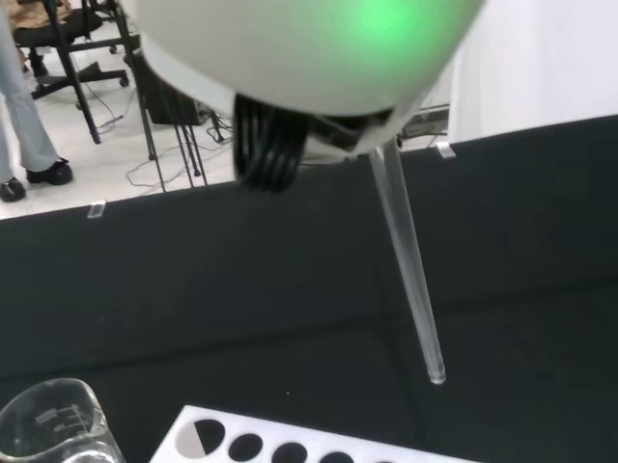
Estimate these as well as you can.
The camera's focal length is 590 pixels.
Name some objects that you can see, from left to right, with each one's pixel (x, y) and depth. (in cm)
clear glass beaker: [56, 421]; 43.0 cm
black office chair: [81, 22]; 280.8 cm

